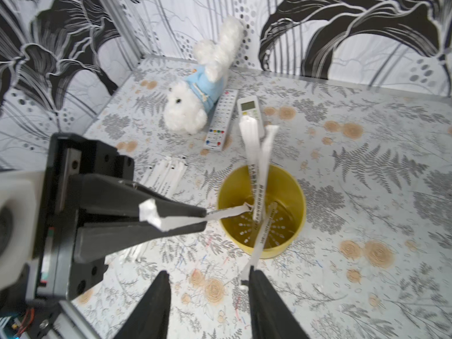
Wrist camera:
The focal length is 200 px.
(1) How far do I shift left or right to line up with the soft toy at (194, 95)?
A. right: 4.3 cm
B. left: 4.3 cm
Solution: B
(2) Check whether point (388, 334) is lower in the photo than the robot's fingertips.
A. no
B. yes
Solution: B
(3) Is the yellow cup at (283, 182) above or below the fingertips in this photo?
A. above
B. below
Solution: A
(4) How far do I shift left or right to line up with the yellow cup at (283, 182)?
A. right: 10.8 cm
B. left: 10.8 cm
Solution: A
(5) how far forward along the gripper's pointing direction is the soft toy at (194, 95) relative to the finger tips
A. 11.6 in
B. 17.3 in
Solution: B
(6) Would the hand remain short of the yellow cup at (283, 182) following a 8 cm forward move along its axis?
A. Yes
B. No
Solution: A
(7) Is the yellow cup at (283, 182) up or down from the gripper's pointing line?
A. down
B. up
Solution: A
